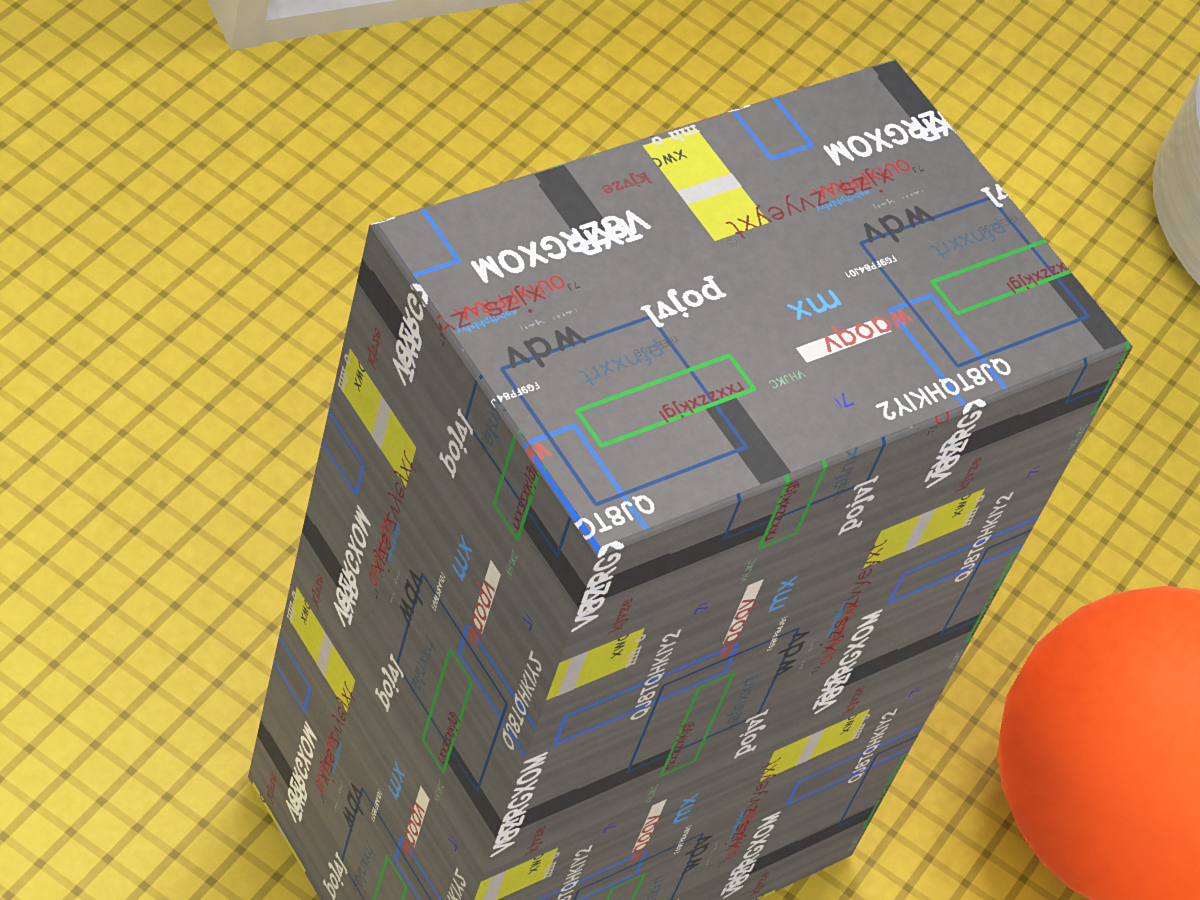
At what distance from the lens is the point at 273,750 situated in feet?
1.672

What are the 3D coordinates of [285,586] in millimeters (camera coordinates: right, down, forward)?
(-60, 26, 553)

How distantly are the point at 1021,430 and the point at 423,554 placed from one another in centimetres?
9.0

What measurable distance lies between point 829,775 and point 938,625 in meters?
0.042

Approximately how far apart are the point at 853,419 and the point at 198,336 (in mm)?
216

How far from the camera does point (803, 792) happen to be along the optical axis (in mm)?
499

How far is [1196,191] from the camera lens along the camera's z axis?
2.104ft

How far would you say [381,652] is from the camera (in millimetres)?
454

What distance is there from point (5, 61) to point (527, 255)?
0.246m

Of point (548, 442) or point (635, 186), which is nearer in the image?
point (548, 442)

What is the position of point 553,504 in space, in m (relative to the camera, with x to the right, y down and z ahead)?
(-0.006, 0.007, 0.388)

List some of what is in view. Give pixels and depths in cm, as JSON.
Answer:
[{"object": "box", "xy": [667, 506], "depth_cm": 38.8}]

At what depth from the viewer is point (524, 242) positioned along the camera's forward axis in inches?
16.22

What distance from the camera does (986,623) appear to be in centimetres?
58.3

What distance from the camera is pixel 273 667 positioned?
49.7cm

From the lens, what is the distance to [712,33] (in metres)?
0.671

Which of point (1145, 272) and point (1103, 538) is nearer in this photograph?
point (1103, 538)

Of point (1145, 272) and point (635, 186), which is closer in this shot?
point (635, 186)
